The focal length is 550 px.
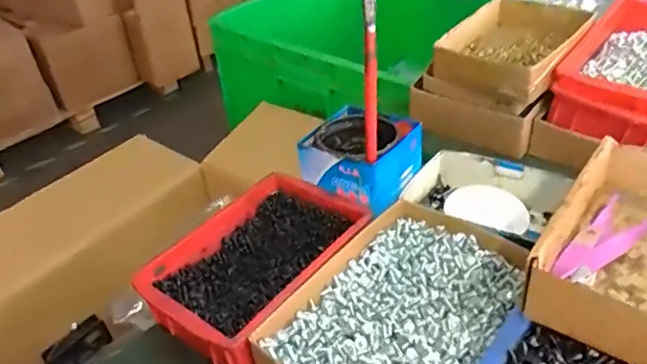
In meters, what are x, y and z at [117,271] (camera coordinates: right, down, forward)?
(-0.382, 0.166, 1.015)

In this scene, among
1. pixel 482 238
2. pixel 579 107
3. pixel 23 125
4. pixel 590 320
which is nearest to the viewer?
pixel 590 320

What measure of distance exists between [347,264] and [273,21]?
1051 mm

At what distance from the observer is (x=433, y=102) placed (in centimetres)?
72.6

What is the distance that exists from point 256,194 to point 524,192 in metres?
0.282

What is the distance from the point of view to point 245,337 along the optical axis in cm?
41.5

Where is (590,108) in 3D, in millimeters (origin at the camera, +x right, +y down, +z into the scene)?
(301, -82, 626)

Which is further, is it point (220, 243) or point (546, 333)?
point (220, 243)

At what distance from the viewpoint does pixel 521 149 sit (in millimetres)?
693

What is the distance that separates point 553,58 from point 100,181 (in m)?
0.752

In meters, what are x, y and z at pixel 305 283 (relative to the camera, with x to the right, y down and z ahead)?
(-0.015, 0.084, 0.457)

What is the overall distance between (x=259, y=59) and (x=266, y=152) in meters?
0.235

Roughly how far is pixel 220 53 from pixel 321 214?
865 millimetres

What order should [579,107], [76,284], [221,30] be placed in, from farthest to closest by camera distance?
[221,30]
[76,284]
[579,107]

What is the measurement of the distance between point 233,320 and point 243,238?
0.110 meters

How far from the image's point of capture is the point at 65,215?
98.1 centimetres

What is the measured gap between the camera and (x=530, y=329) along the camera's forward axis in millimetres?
380

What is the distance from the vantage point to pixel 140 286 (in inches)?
18.37

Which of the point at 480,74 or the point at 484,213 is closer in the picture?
the point at 484,213

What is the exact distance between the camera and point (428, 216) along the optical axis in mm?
529

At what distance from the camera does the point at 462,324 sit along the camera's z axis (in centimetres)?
44.0

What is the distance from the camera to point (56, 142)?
2.499m

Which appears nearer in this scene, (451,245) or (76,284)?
(451,245)
